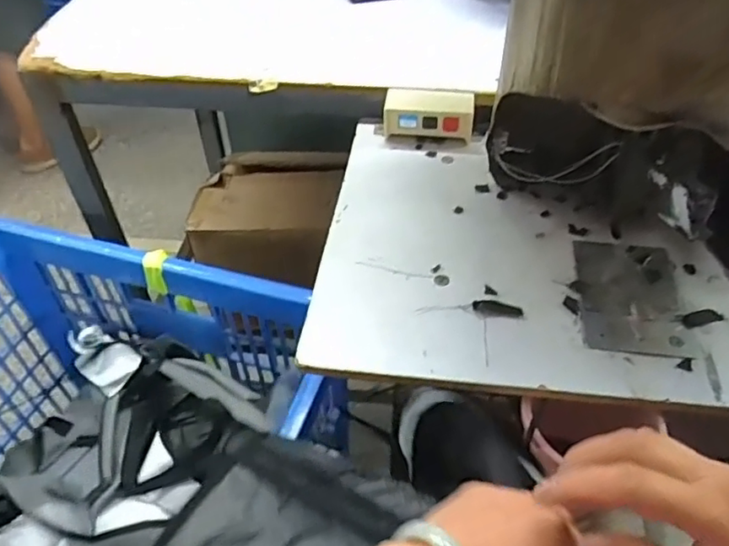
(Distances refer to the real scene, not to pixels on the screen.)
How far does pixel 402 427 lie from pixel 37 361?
0.750 metres

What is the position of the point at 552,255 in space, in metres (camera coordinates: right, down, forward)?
(0.192, -0.018, 0.603)

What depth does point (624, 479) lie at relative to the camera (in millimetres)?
268

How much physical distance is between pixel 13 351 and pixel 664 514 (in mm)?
1068

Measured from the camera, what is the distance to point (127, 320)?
3.374 feet

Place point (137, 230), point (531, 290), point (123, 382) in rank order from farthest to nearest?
point (137, 230) > point (123, 382) > point (531, 290)

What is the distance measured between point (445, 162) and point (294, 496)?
0.409 metres

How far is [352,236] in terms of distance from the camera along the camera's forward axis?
0.626 m

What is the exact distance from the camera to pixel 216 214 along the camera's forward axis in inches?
47.82

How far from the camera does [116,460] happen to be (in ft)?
3.008

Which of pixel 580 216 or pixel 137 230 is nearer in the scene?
pixel 580 216

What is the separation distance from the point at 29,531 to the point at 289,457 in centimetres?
55.2

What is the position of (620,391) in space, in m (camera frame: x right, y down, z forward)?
(0.214, 0.099, 0.494)

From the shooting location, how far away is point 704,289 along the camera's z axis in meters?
0.567

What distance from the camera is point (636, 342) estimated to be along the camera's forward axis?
20.49 inches

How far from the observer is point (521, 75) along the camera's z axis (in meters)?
0.468

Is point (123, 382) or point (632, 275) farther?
point (123, 382)

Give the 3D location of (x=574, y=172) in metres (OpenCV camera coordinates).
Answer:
(0.227, -0.109, 0.638)

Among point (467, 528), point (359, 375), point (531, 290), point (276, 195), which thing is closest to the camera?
point (467, 528)

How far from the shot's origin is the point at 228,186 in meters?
1.270

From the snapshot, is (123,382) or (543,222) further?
(123,382)

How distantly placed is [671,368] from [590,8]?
0.307 meters

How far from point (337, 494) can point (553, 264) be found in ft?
0.998
